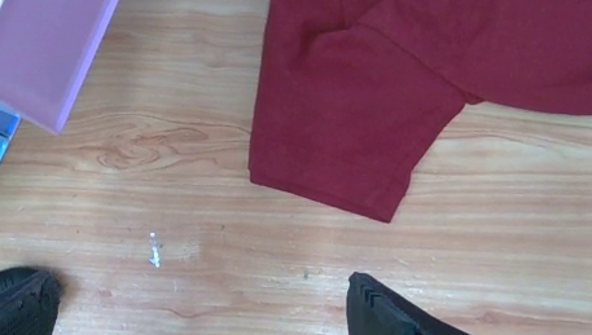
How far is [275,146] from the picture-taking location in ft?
1.263

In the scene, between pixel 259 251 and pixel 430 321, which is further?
pixel 259 251

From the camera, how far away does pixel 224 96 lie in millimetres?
407

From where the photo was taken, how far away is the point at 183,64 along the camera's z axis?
0.411 metres

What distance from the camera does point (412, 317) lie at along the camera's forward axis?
10.8 centimetres

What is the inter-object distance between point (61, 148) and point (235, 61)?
14.3 centimetres

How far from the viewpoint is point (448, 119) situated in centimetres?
40.1

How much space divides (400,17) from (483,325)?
211mm

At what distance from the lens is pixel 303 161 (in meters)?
0.389

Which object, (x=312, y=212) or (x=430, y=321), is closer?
(x=430, y=321)

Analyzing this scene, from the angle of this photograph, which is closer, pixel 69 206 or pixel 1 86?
pixel 1 86

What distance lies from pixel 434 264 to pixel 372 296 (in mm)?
275

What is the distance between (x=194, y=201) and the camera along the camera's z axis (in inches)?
15.44

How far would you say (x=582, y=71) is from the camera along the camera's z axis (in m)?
0.404

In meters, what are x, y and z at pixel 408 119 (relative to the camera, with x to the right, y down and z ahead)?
(0.075, -0.032, 0.396)

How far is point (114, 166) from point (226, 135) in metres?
0.085

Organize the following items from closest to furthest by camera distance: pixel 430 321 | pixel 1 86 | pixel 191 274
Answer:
pixel 430 321 < pixel 1 86 < pixel 191 274

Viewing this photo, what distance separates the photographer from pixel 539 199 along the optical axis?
395mm

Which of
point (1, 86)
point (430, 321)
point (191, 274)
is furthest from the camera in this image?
point (191, 274)

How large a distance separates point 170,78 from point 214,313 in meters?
0.174

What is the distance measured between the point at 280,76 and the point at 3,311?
29.5 cm

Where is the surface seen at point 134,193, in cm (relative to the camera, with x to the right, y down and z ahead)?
(-11.7, 1.9, 39.3)

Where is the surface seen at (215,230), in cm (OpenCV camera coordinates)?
(-5.7, 4.5, 38.8)
